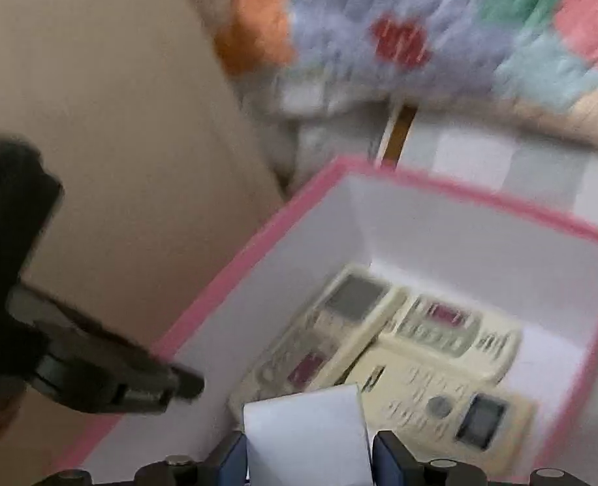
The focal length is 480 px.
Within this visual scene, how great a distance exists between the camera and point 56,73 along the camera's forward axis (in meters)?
0.267

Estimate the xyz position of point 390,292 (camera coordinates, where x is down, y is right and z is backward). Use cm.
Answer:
(3.4, 6.4, -33.5)

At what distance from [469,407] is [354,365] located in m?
0.085

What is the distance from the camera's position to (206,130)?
35.9 centimetres

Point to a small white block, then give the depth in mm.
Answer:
(307, 456), 123 mm

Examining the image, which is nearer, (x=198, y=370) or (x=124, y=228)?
(x=198, y=370)

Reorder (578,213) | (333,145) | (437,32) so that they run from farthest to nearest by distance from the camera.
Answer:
(333,145), (578,213), (437,32)

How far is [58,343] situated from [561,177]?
1.185ft

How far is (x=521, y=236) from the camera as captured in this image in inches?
10.63

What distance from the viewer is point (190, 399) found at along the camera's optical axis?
291 millimetres

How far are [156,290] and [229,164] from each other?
113 millimetres

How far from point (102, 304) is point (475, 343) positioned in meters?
0.263

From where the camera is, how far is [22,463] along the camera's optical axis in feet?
1.003

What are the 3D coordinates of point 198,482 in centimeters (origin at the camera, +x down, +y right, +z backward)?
(5.1, -2.2, -9.4)

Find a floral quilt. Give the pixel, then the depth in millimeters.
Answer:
(575, 12), 267 millimeters

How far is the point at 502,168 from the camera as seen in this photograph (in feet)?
1.247

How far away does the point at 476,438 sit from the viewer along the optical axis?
0.255m

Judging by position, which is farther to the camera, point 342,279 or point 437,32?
point 342,279

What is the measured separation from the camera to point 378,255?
15.34 inches
